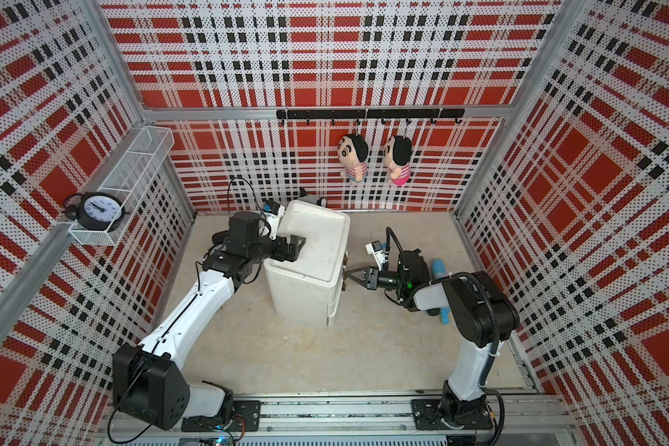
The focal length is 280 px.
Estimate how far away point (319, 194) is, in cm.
124.2
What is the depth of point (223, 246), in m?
0.619
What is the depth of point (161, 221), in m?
1.056
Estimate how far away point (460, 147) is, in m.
1.039
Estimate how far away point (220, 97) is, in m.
0.891
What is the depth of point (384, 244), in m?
0.868
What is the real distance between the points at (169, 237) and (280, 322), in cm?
56.6
